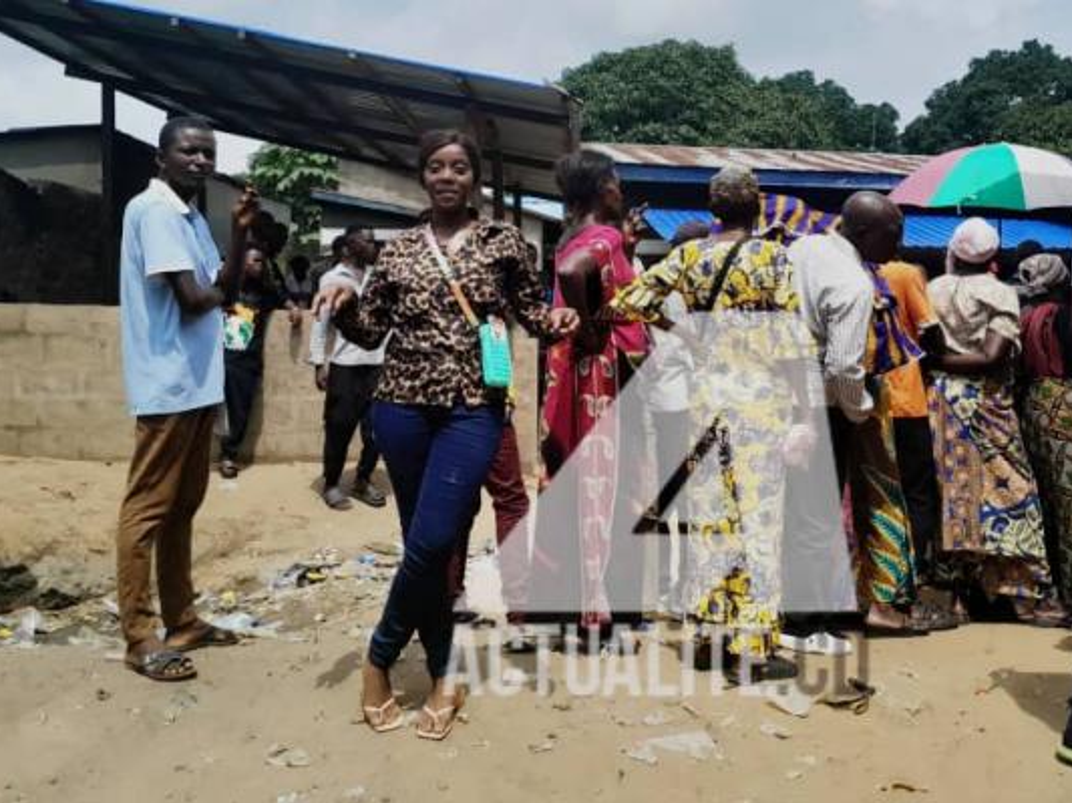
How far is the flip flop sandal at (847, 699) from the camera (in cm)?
337.7
